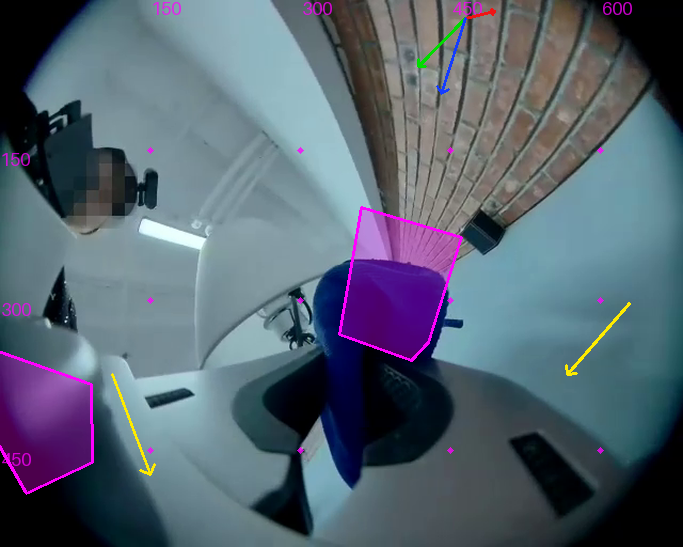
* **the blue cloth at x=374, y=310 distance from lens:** 3.7 inches.
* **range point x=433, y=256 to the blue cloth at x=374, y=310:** 56.0 inches.
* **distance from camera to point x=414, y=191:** 30.0 inches.
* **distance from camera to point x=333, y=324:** 3.6 inches.
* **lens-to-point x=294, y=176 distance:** 89.6 inches.
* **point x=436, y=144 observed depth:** 16.2 inches.
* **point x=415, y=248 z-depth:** 60.4 inches.
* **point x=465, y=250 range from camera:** 31.2 inches.
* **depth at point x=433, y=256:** 50.8 inches.
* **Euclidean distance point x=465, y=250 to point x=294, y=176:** 97.3 inches.
